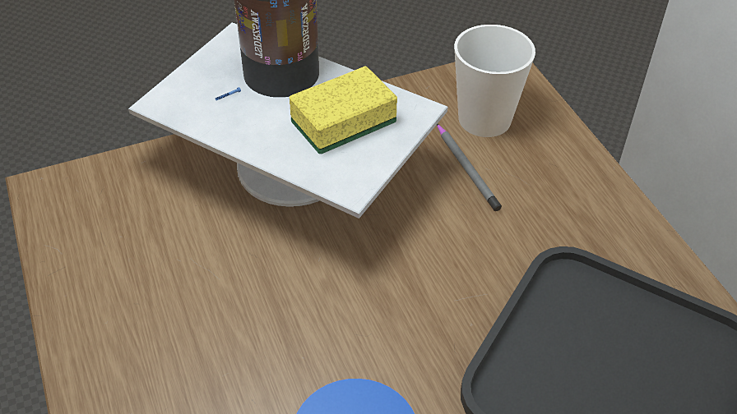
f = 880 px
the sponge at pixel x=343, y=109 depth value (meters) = 0.796
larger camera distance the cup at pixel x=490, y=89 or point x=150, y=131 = point x=150, y=131
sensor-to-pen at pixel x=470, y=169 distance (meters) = 0.894
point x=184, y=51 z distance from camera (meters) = 2.225
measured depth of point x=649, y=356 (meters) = 0.751
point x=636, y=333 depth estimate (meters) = 0.766
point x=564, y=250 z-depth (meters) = 0.818
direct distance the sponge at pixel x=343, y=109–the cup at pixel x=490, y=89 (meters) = 0.170
